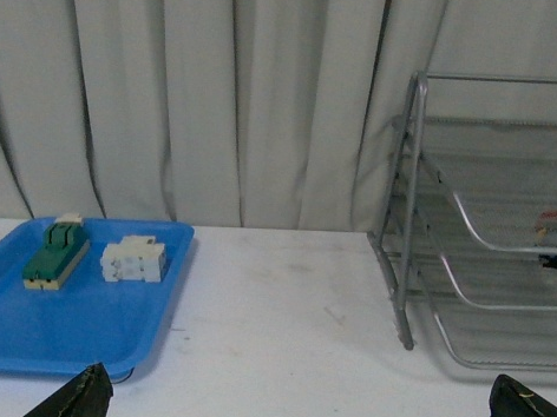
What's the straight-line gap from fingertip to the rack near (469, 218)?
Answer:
I'd put it at 34.2 cm.
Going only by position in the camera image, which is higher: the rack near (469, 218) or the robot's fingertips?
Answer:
The rack near (469, 218) is higher in the camera image.
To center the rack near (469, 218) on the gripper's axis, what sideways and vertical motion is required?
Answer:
Shift 17.4 cm to the right and 8.7 cm down.
